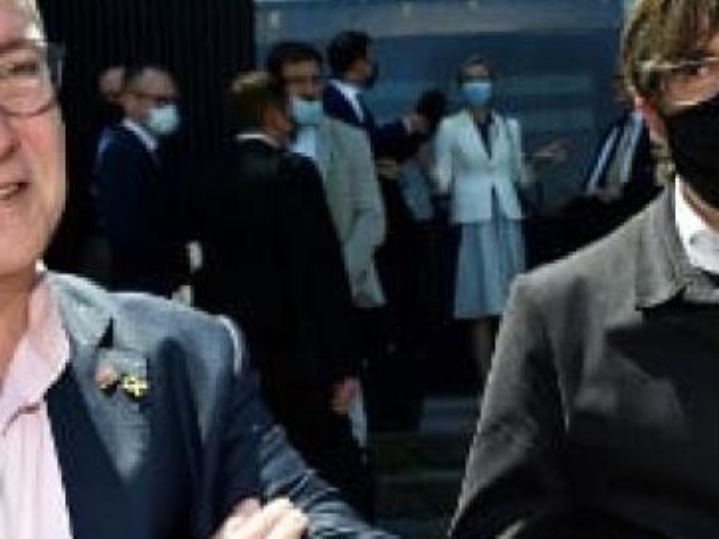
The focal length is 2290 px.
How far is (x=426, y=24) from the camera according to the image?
39.4 feet

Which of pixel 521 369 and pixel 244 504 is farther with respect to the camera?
pixel 521 369

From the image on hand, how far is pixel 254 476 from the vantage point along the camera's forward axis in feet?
7.65

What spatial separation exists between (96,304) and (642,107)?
3.66 feet

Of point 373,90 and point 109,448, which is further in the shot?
point 373,90

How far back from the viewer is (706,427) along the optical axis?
2.96 m

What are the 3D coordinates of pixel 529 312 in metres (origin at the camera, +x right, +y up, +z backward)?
(0.23, -0.06, -3.12)

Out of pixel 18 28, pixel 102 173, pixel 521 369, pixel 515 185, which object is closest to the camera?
pixel 18 28

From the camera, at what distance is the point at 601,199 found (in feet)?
35.4

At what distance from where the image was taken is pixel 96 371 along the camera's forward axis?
7.44 feet

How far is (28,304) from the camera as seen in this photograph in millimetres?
2321

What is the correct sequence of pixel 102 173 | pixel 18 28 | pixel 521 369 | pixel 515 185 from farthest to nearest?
pixel 515 185 → pixel 102 173 → pixel 521 369 → pixel 18 28

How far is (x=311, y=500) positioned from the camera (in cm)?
235

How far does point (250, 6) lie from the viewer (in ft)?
39.3

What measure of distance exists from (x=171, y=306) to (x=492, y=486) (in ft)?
2.75

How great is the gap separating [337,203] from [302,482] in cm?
718

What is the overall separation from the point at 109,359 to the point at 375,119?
9669 millimetres

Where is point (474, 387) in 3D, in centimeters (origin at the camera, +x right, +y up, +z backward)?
(61, -62, -1214)

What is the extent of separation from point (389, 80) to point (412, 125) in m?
0.70

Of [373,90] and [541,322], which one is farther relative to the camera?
[373,90]

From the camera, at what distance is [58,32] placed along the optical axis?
12.1 m

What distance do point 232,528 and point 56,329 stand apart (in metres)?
0.27

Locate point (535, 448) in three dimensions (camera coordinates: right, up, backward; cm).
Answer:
(24, -24, -308)
